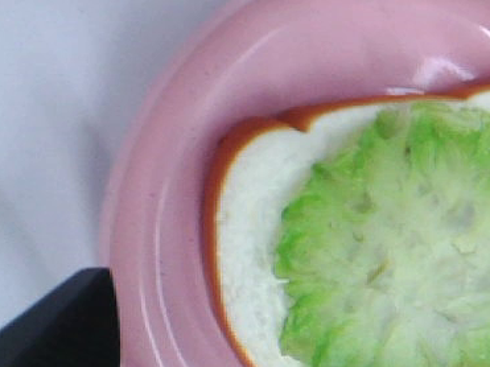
State whether the plate @ column 367, row 23 appears left or right of the gripper.
=> right
How much reach is still needed along the approach axis to get level with the plate @ column 367, row 23? Answer in metres.
=> 0.140 m
